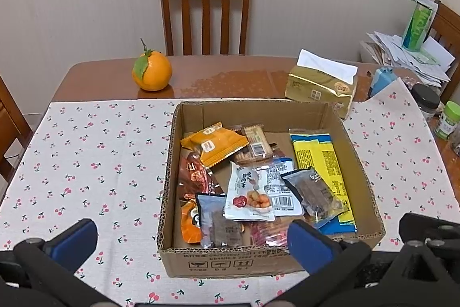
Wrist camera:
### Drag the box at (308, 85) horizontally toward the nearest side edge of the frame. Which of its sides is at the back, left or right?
Left.

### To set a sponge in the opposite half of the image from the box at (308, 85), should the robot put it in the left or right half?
Left.

